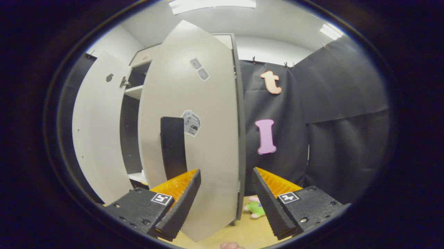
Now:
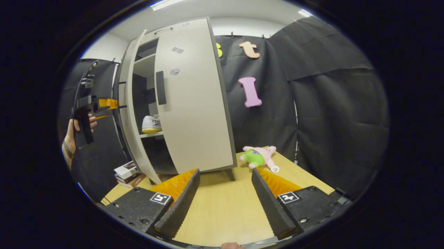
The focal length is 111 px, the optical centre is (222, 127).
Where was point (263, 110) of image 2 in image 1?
[276, 156]
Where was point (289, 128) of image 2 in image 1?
[297, 174]
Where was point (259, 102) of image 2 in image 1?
[273, 149]
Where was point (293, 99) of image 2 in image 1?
[308, 143]
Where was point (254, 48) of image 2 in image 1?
[276, 81]
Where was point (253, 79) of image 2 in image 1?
[271, 121]
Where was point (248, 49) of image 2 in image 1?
[269, 81]
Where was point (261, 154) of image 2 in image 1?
hidden
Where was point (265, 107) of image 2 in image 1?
[278, 153]
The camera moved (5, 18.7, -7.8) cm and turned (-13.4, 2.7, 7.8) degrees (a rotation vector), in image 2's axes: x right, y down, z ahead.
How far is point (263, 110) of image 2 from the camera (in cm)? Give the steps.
In image 1: (276, 156)
Lens distortion: too large to triangulate
Depth ≈ 93.8 cm
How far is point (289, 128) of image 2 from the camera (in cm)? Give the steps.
In image 1: (297, 174)
Lens distortion: too large to triangulate
Depth ≈ 96.7 cm
